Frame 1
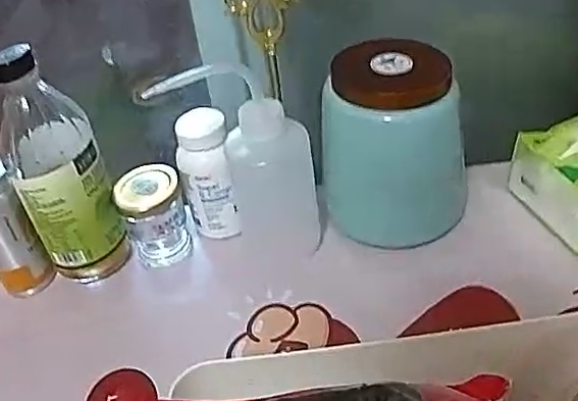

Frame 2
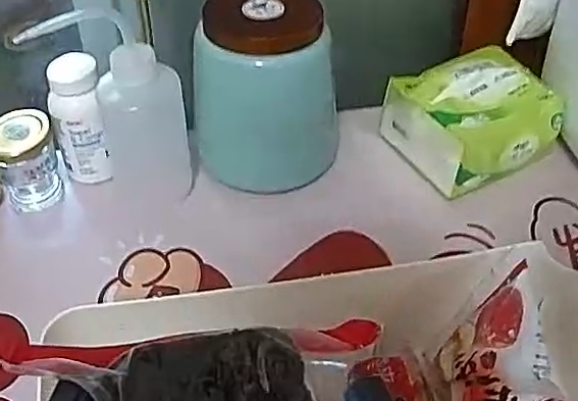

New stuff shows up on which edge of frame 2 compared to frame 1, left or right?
Right

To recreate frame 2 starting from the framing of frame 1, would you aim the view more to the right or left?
Right

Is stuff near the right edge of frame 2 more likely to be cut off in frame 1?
Yes

